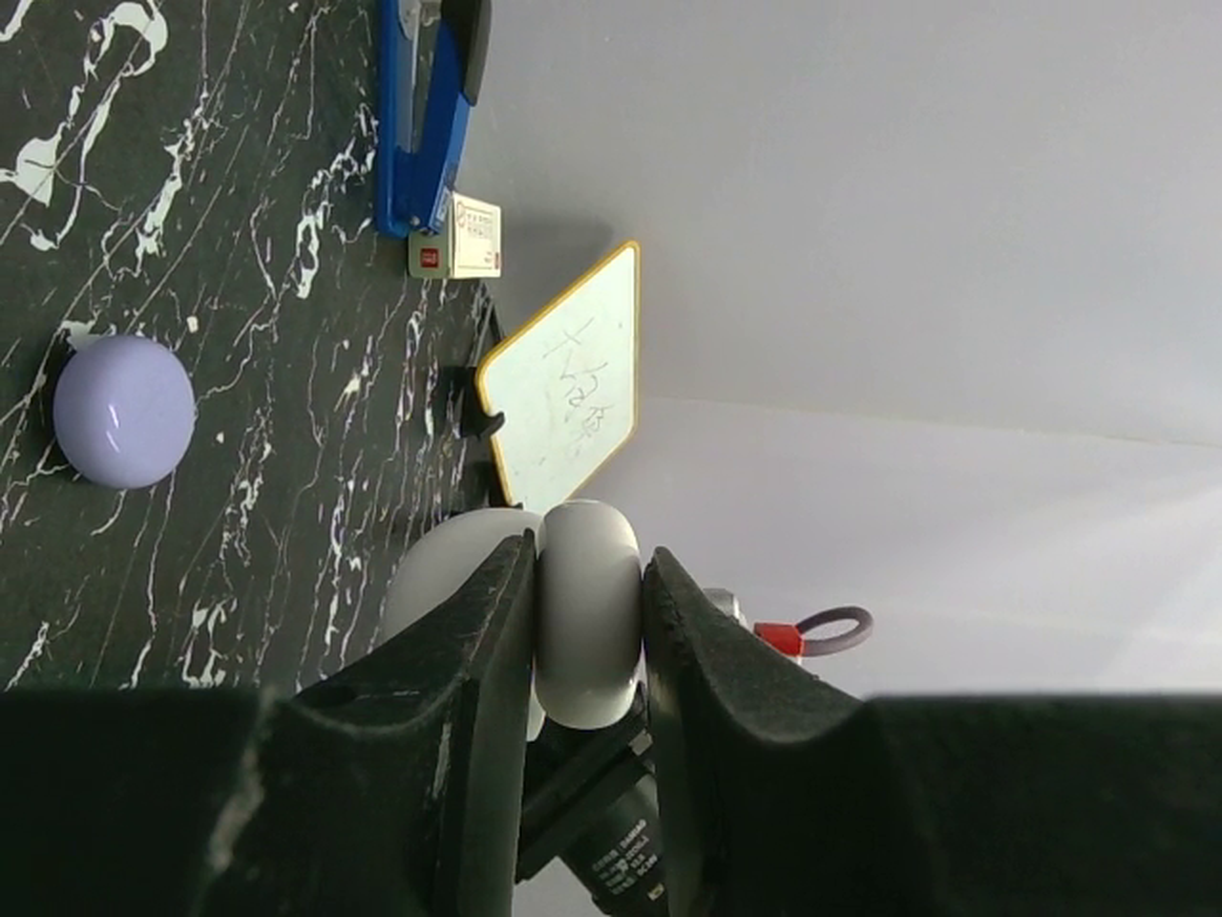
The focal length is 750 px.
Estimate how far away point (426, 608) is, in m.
0.15
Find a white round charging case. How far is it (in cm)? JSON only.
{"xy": [589, 621], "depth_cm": 13.0}
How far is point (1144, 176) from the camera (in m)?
0.56
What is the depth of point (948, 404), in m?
0.88
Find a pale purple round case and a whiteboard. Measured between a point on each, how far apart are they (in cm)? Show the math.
Pale purple round case: at (123, 411), depth ≈ 22.6 cm
Whiteboard: at (564, 392), depth ≈ 72.7 cm
Difference in the image plane ≈ 12.4 cm
Depth difference = 72.7 − 22.6 = 50.1 cm
Total distance = √(difference in the image plane² + depth difference²) = √(12.4² + 50.1²) = 51.6 cm
